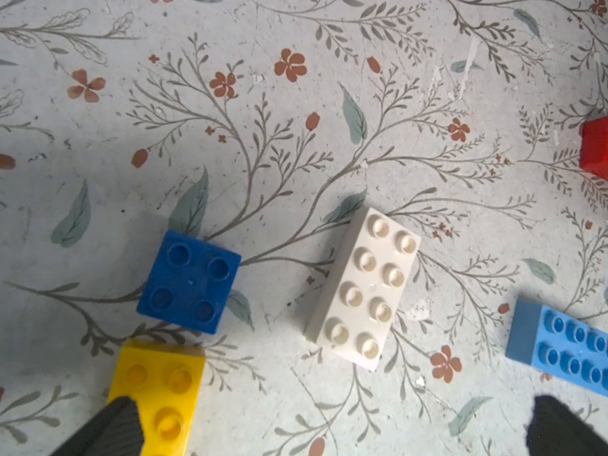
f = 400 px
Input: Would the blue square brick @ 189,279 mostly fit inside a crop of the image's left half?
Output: Yes
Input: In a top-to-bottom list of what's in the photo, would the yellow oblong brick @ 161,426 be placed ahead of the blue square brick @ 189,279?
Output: No
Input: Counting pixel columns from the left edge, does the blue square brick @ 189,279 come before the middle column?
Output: Yes
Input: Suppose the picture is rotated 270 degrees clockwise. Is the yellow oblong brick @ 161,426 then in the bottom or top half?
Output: Bottom
